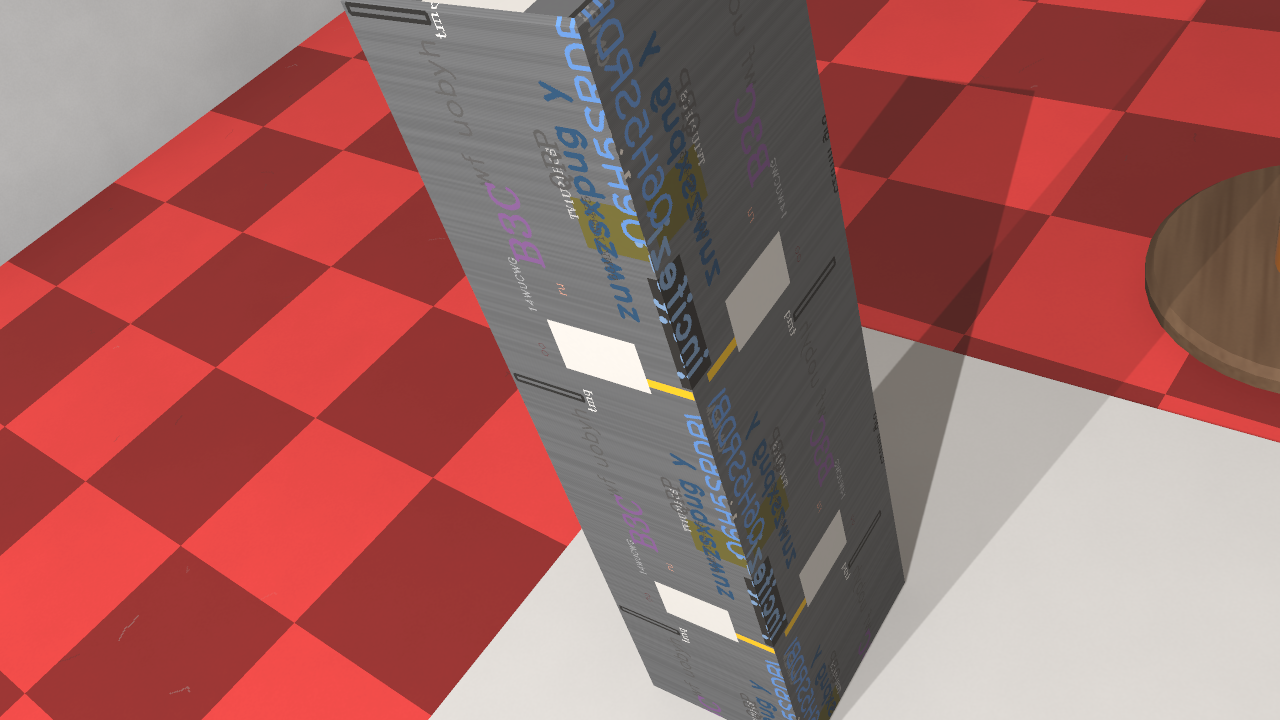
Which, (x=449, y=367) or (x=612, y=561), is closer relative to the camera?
(x=612, y=561)

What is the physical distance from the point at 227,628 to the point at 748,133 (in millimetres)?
220

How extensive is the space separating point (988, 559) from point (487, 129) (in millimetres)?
172

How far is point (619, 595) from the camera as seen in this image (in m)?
0.250

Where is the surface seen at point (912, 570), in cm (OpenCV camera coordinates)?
(6.3, 4.9, 28.2)

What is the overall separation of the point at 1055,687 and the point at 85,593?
0.261 meters

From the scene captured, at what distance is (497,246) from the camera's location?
0.593 ft

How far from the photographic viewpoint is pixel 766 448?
0.204 meters

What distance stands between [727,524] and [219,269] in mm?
304

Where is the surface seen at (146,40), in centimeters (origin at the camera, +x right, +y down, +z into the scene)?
(-20.7, -13.4, 50.9)

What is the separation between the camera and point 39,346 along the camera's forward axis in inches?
17.36

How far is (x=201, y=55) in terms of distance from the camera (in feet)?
1.740

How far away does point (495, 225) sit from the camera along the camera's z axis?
0.177m

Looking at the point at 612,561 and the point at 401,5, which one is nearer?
the point at 401,5

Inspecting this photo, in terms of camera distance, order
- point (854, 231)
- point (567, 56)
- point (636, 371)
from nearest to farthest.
point (567, 56) → point (636, 371) → point (854, 231)

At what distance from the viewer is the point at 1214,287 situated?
1.020 ft

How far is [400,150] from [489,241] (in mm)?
310

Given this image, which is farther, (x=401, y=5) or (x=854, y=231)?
(x=854, y=231)

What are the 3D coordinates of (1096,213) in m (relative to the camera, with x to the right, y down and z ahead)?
(0.132, -0.043, 0.353)

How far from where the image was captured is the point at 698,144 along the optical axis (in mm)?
164

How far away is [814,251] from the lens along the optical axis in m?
0.201

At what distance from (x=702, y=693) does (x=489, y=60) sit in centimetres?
16.0

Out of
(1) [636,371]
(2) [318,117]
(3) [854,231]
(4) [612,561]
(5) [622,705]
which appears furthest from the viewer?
(2) [318,117]
